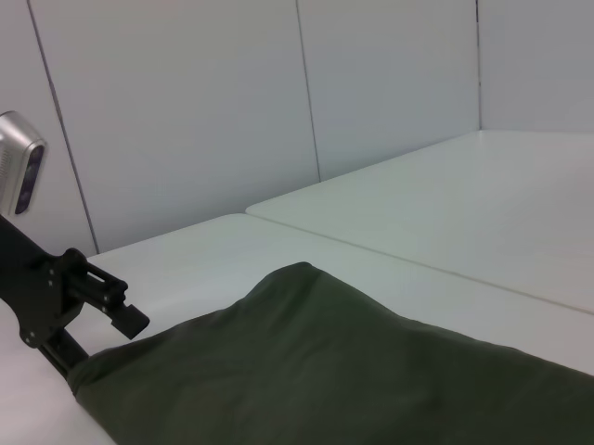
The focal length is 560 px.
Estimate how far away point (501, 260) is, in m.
0.55
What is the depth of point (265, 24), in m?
0.88
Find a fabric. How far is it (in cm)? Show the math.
Pixel: (306, 362)
Endpoints: (97, 354), (526, 354)
Apparent size = 526 - 97 = 429 px
Actual size: about 32.2 cm
Depth = focal length * actual size / apparent size = 560 * 32.2 / 429 = 42.0 cm
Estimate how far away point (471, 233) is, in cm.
63.1
